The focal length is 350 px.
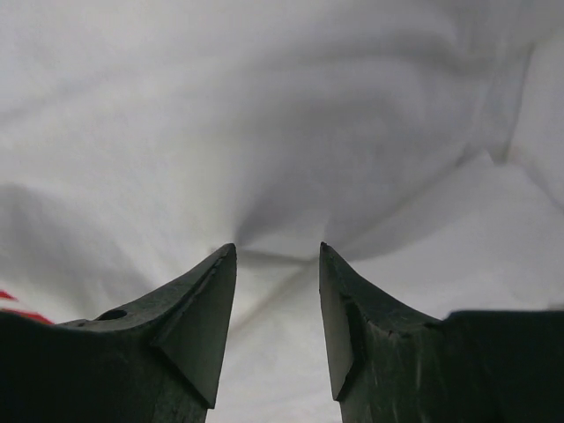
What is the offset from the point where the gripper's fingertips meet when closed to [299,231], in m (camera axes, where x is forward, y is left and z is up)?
(0.006, -0.010, 0.009)

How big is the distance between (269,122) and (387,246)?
0.079 metres

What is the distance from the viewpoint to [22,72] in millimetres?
117

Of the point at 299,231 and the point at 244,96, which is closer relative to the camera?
the point at 244,96

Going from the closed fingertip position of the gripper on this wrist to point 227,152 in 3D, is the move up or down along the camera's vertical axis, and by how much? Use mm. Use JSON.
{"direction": "up", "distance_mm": 41}

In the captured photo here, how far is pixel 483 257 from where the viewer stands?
16.8cm

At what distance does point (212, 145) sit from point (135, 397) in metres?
0.093

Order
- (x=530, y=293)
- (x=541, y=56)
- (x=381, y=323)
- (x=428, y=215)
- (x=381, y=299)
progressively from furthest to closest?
(x=530, y=293) → (x=428, y=215) → (x=541, y=56) → (x=381, y=299) → (x=381, y=323)

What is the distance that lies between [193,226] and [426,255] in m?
0.109

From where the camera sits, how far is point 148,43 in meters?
0.115

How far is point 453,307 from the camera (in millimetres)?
184

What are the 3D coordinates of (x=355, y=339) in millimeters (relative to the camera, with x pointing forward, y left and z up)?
(69, -13, -26)

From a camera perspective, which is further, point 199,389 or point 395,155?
point 395,155

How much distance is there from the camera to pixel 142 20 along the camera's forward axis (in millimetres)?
111

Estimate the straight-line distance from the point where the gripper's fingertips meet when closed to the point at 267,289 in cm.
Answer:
3.1

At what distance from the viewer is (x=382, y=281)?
17.2cm

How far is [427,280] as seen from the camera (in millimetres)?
173

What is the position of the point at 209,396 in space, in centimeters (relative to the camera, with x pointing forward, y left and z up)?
(10.2, 2.4, -5.5)

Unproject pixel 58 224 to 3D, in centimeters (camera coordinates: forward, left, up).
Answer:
(14.7, 9.9, -0.6)

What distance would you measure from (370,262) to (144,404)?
0.398 feet

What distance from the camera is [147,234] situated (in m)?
0.152

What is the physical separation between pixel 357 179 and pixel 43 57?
0.120m

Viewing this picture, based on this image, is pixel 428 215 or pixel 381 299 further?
pixel 428 215

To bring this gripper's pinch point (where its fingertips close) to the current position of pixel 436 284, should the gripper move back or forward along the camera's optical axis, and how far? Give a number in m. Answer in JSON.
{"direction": "forward", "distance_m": 0.026}

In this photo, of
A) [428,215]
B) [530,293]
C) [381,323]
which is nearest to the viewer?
[381,323]

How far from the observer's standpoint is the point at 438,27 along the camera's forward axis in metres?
0.117

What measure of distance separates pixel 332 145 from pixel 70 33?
3.83 inches
